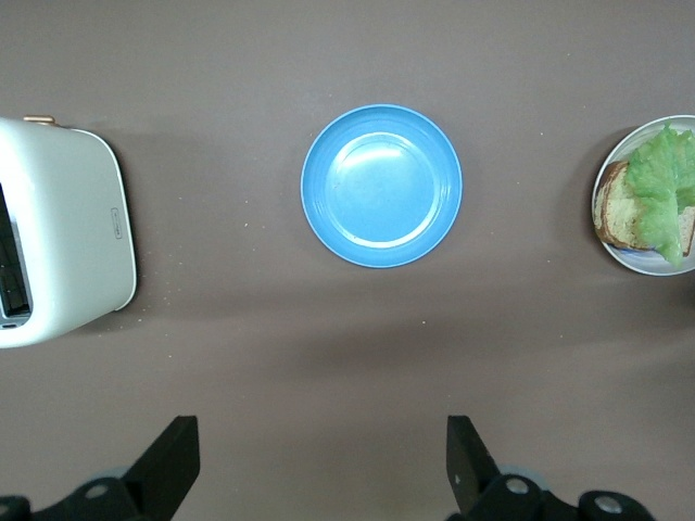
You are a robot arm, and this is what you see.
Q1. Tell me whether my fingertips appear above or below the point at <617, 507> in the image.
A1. Above

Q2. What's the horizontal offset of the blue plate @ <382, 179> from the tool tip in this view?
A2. Right 50 mm

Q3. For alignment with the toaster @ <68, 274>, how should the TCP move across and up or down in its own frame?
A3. Left 273 mm / up 31 mm

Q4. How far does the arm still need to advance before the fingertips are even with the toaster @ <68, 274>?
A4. 257 mm

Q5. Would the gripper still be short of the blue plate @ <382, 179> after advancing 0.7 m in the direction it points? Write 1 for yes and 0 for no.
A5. 0

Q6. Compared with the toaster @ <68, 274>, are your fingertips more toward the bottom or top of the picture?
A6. Bottom

